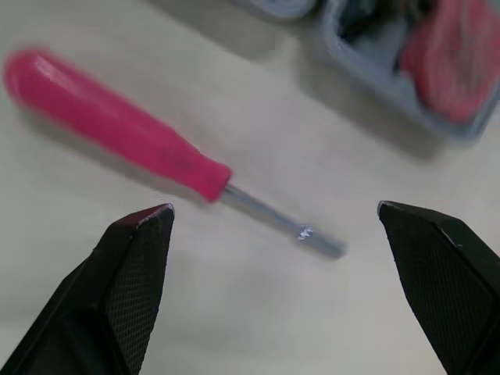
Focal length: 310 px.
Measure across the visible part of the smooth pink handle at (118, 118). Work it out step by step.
Actual span ≈ 1.9 cm
Edges: (103, 146), (128, 103)
Span in pixels = √((128 - 103)² + (146 - 103)²) = 50 px
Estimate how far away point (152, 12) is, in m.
0.110
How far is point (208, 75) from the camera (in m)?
0.124
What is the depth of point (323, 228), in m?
0.164
